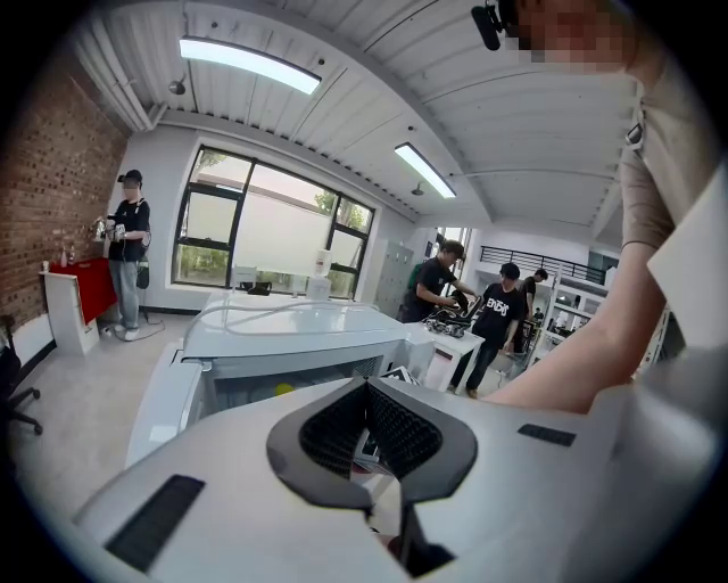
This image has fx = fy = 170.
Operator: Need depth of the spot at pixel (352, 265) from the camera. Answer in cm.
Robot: 398
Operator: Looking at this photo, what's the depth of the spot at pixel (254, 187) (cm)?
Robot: 233
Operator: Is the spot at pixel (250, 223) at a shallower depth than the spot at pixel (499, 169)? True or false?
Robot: false
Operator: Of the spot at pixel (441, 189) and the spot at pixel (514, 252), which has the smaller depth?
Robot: spot at pixel (441, 189)
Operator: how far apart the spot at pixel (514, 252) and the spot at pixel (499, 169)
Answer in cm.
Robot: 707
